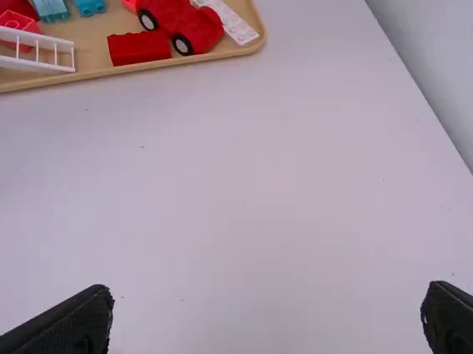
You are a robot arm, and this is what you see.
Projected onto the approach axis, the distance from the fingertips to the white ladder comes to 0.289 m.
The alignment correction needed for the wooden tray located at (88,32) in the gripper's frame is 0.214 m to the left and 0.066 m up.
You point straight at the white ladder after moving 0.252 m to the left and 0.062 m up.
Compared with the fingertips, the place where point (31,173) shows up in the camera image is higher.
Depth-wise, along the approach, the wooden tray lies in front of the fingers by 0.349 m.
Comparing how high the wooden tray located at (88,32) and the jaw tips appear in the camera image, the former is higher.
